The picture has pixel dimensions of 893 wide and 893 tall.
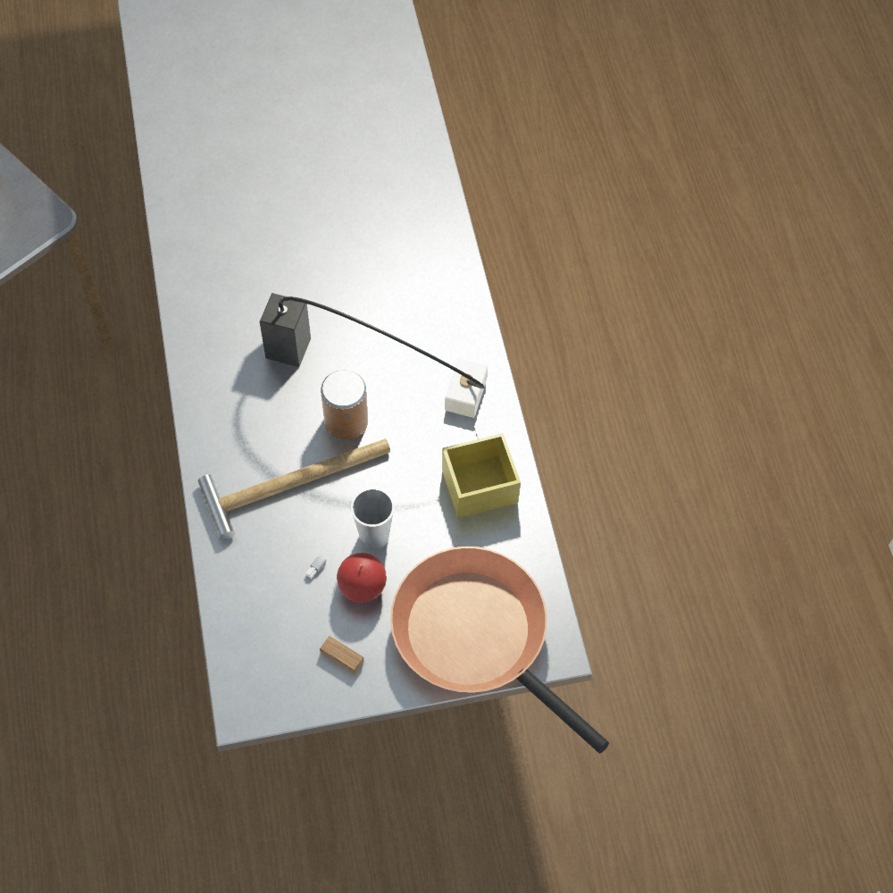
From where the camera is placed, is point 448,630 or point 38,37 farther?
point 38,37

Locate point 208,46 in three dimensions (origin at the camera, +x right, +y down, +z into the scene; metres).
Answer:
(-0.465, -0.780, 2.854)

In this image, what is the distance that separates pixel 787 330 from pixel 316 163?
131.5 cm

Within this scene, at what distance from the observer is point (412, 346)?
226.7 cm

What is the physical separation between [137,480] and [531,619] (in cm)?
129.1

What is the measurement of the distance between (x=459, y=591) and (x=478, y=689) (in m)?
0.182

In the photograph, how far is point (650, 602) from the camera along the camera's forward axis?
312.4 centimetres

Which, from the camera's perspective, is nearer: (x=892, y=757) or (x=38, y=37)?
(x=892, y=757)

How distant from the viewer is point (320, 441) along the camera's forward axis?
243.0 centimetres

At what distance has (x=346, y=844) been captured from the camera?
2.865m

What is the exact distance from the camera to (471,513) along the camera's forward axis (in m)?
2.362

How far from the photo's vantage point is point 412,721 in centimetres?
298.7

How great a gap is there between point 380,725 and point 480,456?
0.826 meters

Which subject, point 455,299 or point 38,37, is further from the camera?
point 38,37

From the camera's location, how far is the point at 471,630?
7.436 ft

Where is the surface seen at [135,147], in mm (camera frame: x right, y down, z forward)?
(-789, -758, 3708)

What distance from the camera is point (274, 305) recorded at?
2.421m
